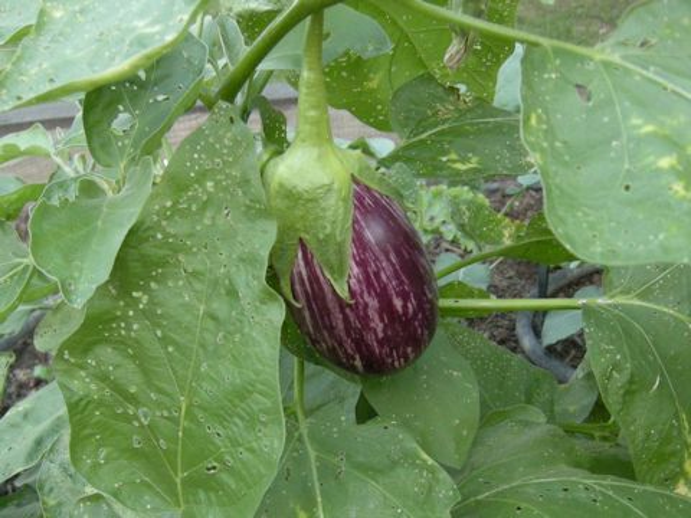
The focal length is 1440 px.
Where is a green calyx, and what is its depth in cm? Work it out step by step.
Location: (313, 182)
Edge pixels: (292, 300), (313, 15)
Size in pixels = √((313 - 292)² + (300 - 15)²) = 286 px
Actual size ≈ 15.2 cm
Depth = focal length · actual size / size in pixels = 1440 · 15.2 / 286 = 76.5 cm
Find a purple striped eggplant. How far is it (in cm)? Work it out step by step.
Location: (373, 292)
Edge pixels: (357, 373), (387, 197)
Size in pixels = √((387 - 357)² + (373 - 197)²) = 179 px
Actual size ≈ 9.7 cm
Depth = focal length · actual size / size in pixels = 1440 · 9.7 / 179 = 78.0 cm
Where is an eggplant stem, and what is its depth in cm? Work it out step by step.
Location: (510, 305)
Edge pixels: (439, 307), (601, 302)
Size in pixels = √((601 - 439)² + (307 - 302)²) = 162 px
Actual size ≈ 10.2 cm
Depth = focal length · actual size / size in pixels = 1440 · 10.2 / 162 = 90.7 cm
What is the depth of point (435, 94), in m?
0.938
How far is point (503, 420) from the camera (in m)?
0.962
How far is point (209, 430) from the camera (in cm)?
74.4
